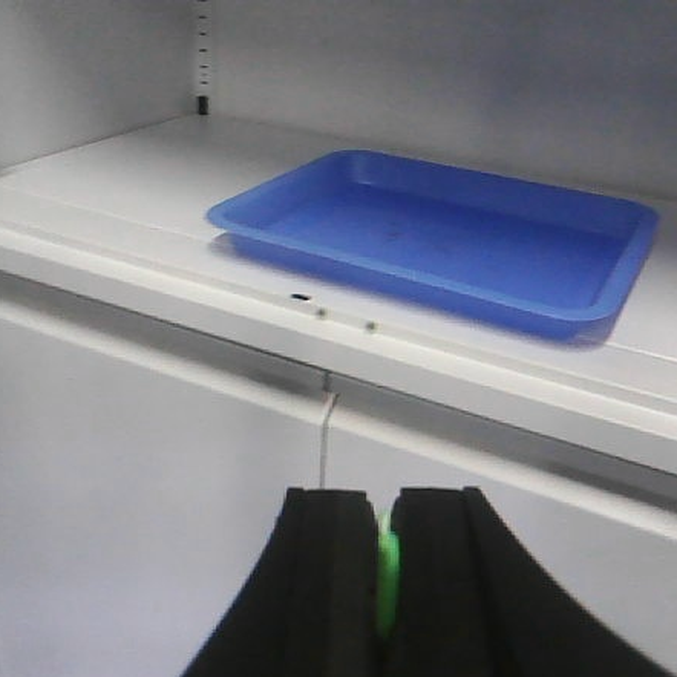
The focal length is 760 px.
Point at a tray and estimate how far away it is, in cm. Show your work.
Pixel: (538, 259)
Edge pixels: (228, 200), (634, 278)
Apparent size = √((634 - 228)² + (278 - 200)²) = 413 px
Physical size ≈ 32.2 cm
Distance from the camera = focal length · physical size / apparent size = 760 · 32.2 / 413 = 59.3 cm
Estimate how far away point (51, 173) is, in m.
0.748
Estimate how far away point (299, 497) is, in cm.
11.5
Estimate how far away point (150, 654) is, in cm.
74.8
